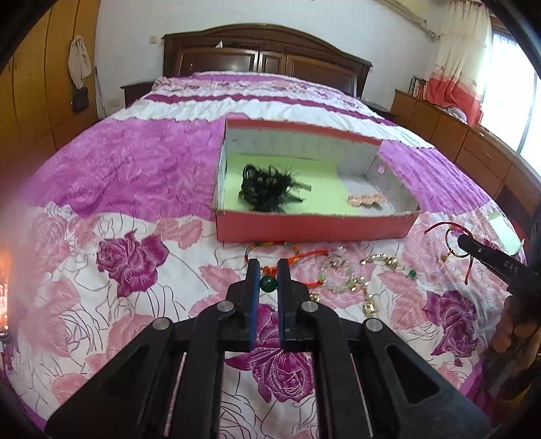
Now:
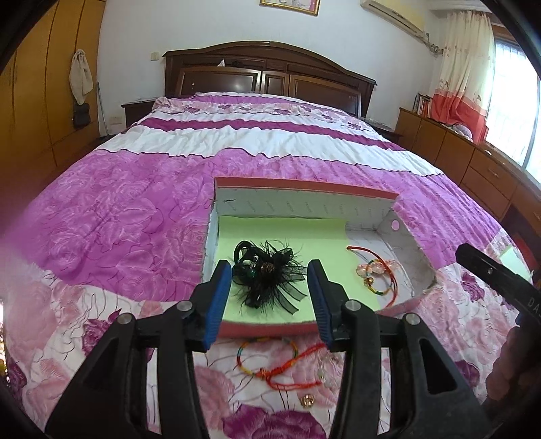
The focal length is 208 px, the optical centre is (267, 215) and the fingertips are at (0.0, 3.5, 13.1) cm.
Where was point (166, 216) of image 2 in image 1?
[179, 159]
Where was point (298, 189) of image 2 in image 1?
[295, 131]
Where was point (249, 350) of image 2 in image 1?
[255, 252]
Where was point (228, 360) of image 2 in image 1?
[237, 260]
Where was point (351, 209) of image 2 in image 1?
[340, 152]
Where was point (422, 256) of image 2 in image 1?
[407, 191]
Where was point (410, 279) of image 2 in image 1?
[396, 211]
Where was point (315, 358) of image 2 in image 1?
[316, 263]
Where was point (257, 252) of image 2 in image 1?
[262, 174]
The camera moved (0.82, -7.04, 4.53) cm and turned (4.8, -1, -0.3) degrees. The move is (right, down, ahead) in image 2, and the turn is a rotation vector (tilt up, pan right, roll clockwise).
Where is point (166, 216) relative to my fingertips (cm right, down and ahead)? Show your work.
Match in image 1: (179, 159)
Lens distortion: too large to triangulate
Depth by eye ≈ 28.1 cm
Right of the camera ≈ -14.8 cm
Down from the camera ≈ 0.2 cm
Offset = (right, down, depth) - fingertips = (-14.8, 0.2, 28.1) - (0.0, 3.5, 13.1) = (-14.8, -3.3, 15.0) cm
Would the fingertips close on that exact spot? no
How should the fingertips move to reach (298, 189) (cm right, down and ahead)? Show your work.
Match in image 1: (295, 131)
Lens distortion: too large to triangulate
Depth by eye ≈ 26.0 cm
Right of the camera = (x - centre x) · depth / focal length = (298 - 267) · 26.0 / 208 = 3.9 cm
Down from the camera = (y - centre y) · depth / focal length = (189 - 215) · 26.0 / 208 = -3.2 cm
Offset = (right, down, depth) - fingertips = (3.9, -3.2, 26.0) - (0.0, 3.5, 13.1) = (3.9, -6.7, 12.9) cm
Would the fingertips close on that exact spot? no
